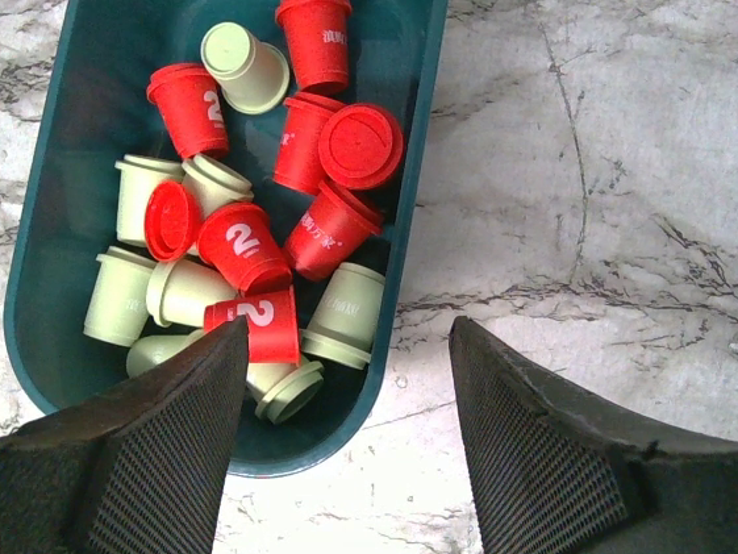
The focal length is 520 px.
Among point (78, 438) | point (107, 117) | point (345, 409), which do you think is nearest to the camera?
point (78, 438)

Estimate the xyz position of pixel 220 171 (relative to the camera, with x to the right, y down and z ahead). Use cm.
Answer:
(-6.8, -4.8, 23.5)

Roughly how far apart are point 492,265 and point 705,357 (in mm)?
100

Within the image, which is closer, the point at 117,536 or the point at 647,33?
the point at 117,536

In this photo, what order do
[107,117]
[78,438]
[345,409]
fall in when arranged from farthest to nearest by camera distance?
1. [107,117]
2. [345,409]
3. [78,438]

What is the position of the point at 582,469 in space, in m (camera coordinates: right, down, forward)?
(0.026, 0.024, 0.064)

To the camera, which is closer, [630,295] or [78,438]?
[78,438]

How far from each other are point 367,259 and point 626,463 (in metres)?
0.198

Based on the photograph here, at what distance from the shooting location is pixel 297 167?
0.771 ft

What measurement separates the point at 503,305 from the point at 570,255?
0.126 ft

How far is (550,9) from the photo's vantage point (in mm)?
251

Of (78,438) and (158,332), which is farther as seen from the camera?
(158,332)

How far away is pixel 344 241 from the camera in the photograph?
228 millimetres

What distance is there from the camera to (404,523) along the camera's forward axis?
0.244m

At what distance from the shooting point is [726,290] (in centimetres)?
22.9

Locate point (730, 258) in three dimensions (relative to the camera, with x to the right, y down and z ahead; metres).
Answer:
(0.160, -0.008, 0.230)

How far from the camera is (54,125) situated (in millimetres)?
218

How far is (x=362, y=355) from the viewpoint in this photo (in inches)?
8.67

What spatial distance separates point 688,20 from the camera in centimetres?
24.0

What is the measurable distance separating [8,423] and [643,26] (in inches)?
15.35

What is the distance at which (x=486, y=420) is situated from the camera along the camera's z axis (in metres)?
0.109

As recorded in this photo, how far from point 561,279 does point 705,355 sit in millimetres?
69

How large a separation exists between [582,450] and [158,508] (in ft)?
0.208
